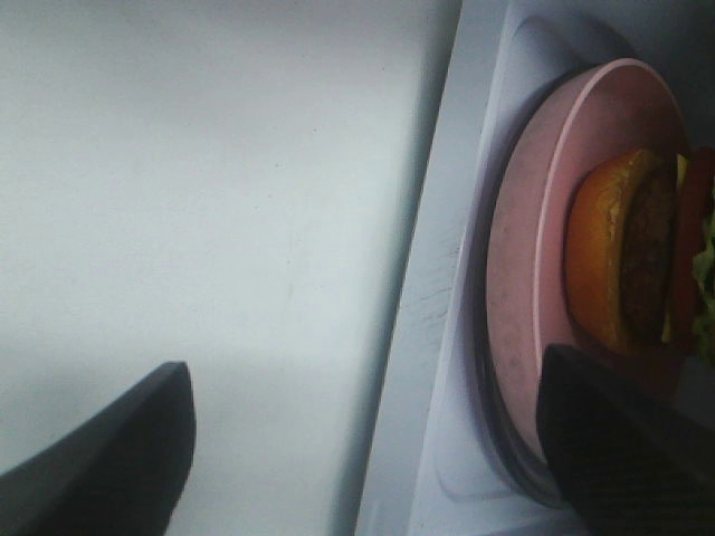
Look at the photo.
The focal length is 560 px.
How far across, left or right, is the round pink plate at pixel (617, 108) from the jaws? Right: 0.146 metres
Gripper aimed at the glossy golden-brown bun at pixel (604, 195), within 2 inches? No
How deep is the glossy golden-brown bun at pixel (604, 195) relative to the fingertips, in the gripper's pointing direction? 0.161 metres
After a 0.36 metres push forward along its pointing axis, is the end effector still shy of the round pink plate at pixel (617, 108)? No
